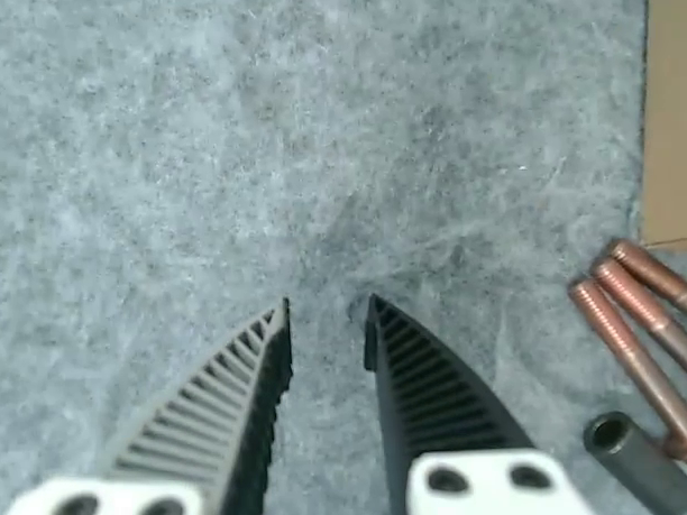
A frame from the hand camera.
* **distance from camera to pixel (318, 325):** 6.7 inches.
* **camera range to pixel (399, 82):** 7.1 inches.
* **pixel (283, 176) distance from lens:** 6.8 inches.
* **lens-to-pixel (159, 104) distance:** 6.7 inches.
